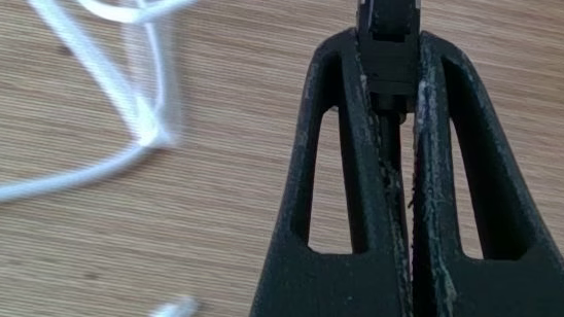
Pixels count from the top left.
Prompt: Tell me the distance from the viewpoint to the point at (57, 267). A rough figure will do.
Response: About 0.14 meters.

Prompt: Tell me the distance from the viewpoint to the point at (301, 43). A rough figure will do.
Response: About 0.15 meters.

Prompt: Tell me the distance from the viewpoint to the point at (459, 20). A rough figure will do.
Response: About 0.15 meters.

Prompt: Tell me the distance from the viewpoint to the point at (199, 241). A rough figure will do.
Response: About 0.14 meters.

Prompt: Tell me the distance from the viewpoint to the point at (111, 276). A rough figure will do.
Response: About 0.14 meters.

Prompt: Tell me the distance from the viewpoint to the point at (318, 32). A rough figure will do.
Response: About 0.15 meters.

